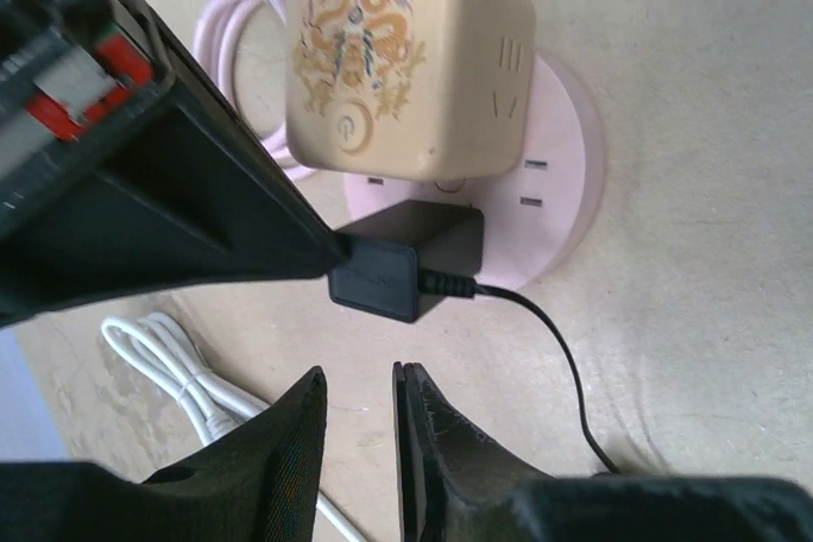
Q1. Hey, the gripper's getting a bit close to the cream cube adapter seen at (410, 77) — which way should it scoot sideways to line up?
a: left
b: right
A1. b: right

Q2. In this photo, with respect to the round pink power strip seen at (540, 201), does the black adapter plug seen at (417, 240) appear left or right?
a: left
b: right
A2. a: left

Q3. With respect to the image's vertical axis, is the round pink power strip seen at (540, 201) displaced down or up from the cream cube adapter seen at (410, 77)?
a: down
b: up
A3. a: down

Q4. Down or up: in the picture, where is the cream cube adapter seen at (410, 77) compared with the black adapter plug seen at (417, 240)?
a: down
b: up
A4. b: up

